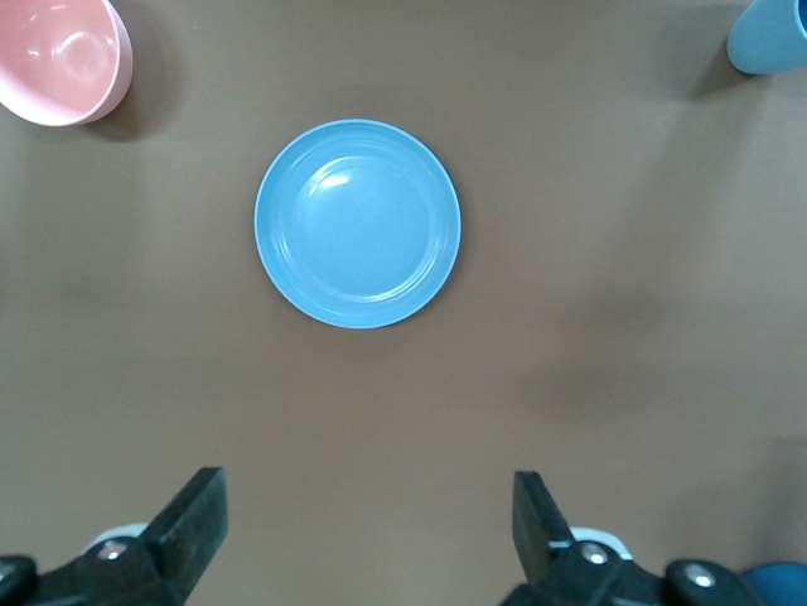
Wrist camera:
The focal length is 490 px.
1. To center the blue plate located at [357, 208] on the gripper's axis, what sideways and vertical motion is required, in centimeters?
Left by 3.5 centimetres, then up by 11.7 centimetres.
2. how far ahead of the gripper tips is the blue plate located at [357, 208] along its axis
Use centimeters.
33.4 centimetres.
